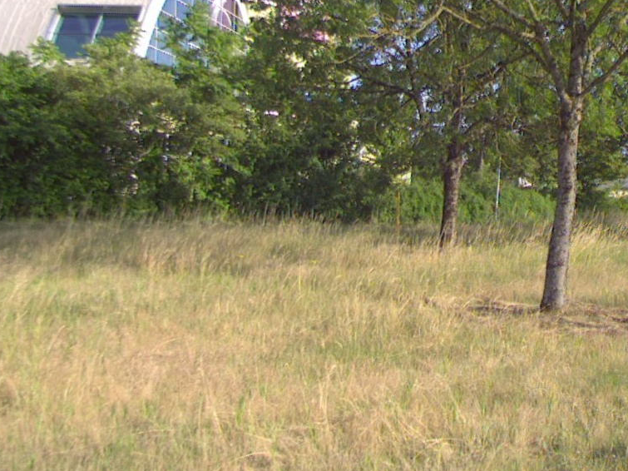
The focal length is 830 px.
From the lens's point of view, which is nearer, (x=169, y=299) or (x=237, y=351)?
(x=237, y=351)

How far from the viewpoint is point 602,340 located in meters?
9.03

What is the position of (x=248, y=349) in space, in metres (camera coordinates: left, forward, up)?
(0.59, 8.15, -1.05)

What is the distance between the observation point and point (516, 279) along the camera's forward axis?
13939 mm

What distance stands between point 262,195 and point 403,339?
22960 mm

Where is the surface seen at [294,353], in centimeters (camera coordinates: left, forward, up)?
(16, 821, -110)

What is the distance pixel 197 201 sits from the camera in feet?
103

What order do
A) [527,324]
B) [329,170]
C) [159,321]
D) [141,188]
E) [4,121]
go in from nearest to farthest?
[527,324], [159,321], [4,121], [141,188], [329,170]

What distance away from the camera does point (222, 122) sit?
29619mm

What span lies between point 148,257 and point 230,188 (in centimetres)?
1787

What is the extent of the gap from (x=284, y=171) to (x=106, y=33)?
7.77m

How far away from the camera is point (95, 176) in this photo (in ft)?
94.5

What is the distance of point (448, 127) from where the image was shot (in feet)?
52.5

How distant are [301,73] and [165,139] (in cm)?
981

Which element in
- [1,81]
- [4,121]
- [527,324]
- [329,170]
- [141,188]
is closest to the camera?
[527,324]

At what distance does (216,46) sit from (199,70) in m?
1.02

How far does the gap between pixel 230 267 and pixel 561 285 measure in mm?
5528

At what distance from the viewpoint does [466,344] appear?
8.58 m

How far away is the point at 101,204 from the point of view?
28517mm

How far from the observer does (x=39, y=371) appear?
297 inches

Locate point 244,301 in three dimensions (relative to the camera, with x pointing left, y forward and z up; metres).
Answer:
(0.91, 11.64, -0.87)

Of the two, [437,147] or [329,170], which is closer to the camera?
[437,147]

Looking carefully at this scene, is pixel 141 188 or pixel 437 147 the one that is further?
pixel 141 188
